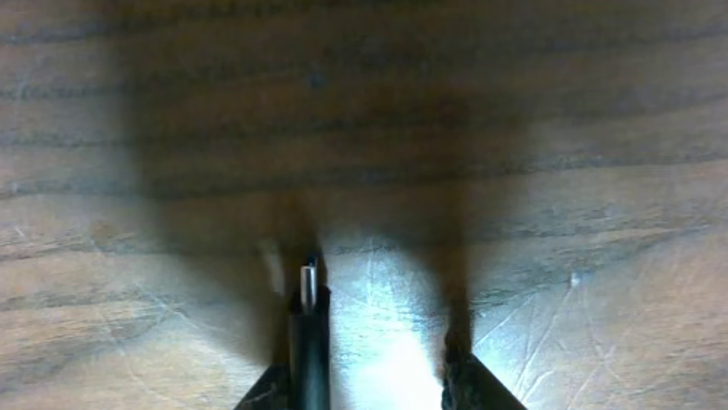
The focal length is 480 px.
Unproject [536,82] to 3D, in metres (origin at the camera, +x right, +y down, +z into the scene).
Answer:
(0.024, -0.017, 0.066)

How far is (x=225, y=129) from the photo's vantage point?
68 mm

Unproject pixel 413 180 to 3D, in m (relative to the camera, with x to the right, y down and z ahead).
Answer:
(0.008, -0.004, 0.073)

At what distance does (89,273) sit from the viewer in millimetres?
79

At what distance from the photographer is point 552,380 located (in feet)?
0.313

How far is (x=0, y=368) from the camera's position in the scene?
91 mm

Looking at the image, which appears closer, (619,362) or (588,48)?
(588,48)

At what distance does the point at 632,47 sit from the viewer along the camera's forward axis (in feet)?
0.208

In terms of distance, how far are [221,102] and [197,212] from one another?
0.019 meters

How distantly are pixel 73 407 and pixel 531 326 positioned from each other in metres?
0.096

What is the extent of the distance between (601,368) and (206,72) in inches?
3.57

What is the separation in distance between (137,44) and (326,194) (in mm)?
33

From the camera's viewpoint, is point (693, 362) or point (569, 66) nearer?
point (569, 66)

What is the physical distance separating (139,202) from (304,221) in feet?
0.084

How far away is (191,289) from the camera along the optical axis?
0.082 m

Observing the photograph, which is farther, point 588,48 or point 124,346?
point 124,346

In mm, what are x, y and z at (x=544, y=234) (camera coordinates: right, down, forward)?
(29, 5, 77)

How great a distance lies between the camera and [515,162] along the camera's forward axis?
0.071m

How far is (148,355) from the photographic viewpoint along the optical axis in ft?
0.296

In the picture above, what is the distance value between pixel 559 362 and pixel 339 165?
6.1 cm

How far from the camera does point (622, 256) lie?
0.080 metres
